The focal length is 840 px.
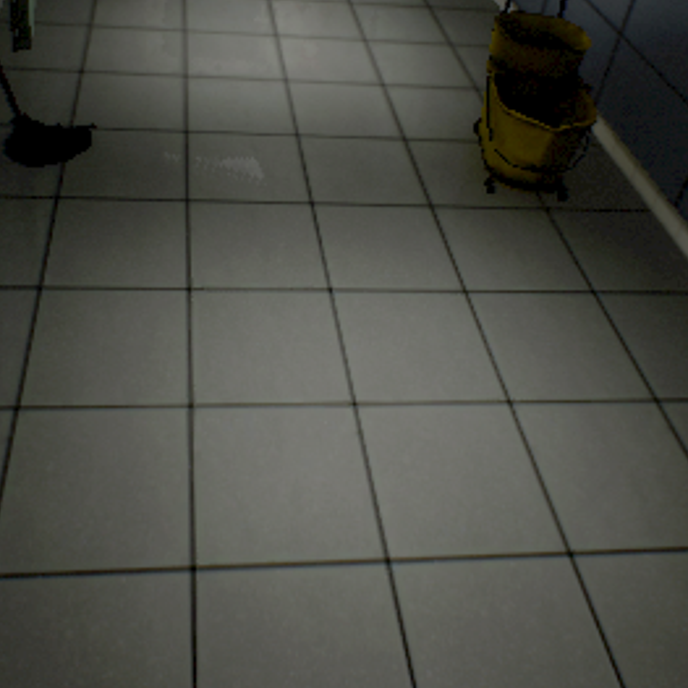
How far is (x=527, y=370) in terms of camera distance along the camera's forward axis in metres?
2.90

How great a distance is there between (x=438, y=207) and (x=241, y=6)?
1.99 meters

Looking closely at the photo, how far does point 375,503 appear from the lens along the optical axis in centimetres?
246

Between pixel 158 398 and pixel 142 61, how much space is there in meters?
2.11

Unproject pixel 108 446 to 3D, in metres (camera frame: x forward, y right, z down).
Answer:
(2.43, -0.67, 0.27)

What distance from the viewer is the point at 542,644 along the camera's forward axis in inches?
89.9

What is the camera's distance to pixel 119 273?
290cm

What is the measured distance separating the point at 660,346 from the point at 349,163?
1.41 metres

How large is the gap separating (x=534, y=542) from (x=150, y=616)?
1029 millimetres

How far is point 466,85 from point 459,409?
2.16 m

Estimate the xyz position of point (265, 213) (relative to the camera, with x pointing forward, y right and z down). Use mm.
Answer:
(3251, -313, -528)

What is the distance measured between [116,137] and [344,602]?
7.04ft

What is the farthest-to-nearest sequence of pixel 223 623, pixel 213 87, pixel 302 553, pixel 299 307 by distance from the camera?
pixel 213 87 > pixel 299 307 > pixel 302 553 > pixel 223 623

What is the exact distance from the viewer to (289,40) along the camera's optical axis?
431cm

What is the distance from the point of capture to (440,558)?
2389 mm

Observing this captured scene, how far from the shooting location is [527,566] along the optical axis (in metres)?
2.42

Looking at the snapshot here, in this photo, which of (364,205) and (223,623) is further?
(364,205)

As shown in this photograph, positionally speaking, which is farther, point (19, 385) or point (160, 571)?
point (19, 385)

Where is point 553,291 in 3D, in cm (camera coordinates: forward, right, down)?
(320, 77, -22)

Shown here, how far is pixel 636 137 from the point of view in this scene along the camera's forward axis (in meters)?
3.74

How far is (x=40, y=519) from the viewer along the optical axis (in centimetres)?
226

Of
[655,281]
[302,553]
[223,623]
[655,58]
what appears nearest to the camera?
[223,623]

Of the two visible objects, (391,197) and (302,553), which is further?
(391,197)
